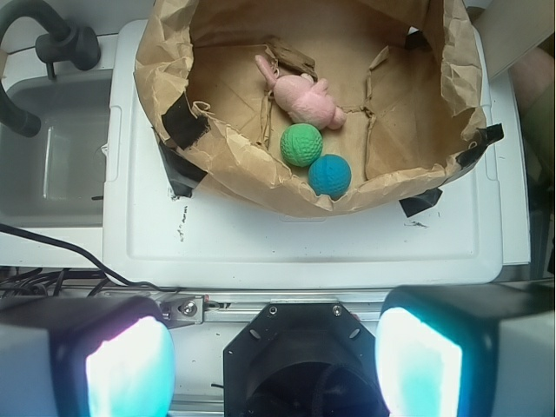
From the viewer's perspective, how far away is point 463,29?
7.53 inches

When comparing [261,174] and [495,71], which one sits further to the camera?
[495,71]

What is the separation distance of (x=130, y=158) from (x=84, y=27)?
0.545ft

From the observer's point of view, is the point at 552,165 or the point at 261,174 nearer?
the point at 261,174

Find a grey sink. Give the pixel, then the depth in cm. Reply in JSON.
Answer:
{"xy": [52, 166], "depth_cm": 30.5}

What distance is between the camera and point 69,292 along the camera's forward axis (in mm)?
290

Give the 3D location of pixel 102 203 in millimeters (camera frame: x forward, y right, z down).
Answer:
(300, -172, -10)

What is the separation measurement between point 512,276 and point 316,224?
220 mm

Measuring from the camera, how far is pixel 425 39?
276 mm

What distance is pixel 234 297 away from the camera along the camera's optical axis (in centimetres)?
28.6

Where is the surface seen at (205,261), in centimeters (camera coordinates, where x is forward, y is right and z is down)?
(29.1, -6.0, 4.9)

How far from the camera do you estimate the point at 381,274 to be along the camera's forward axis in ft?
0.939

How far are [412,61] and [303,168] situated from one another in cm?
16.8

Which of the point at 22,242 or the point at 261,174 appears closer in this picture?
the point at 261,174

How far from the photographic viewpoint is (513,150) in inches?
11.59

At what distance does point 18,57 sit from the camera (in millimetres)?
319

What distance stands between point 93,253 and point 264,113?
233 millimetres

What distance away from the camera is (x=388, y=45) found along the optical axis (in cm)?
29.9
